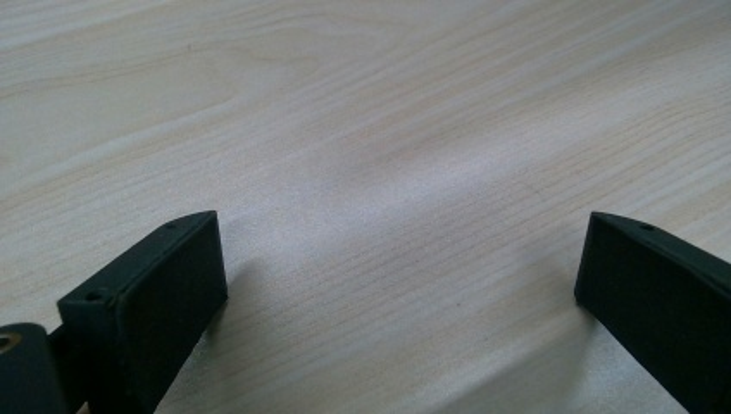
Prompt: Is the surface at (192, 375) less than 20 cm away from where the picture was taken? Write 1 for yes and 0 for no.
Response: 1

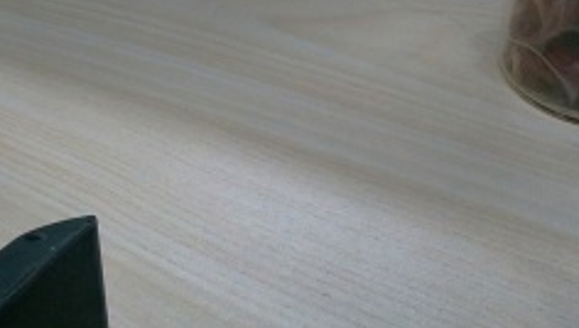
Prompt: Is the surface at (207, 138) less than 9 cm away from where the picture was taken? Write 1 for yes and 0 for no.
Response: 0

